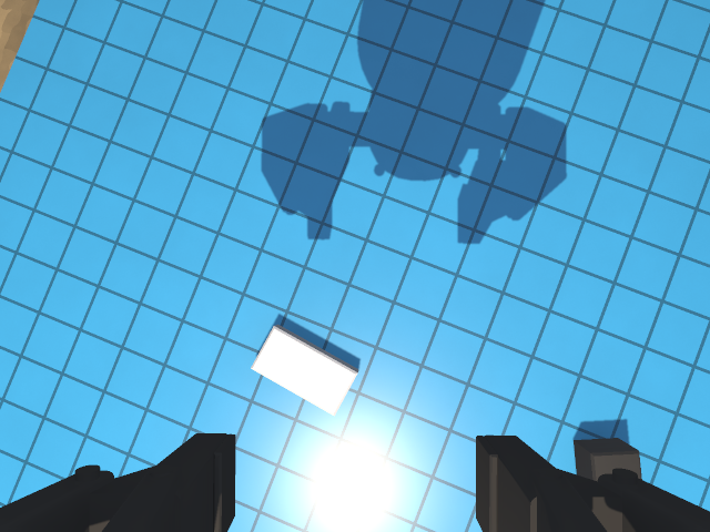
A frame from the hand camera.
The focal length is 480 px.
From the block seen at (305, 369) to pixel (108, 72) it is 9 inches.
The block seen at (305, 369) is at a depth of 11 inches.
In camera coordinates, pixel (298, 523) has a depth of 12 inches.
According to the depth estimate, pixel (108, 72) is 12 inches from the camera.
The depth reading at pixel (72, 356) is 12 inches.
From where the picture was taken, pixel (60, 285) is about 12 inches away.
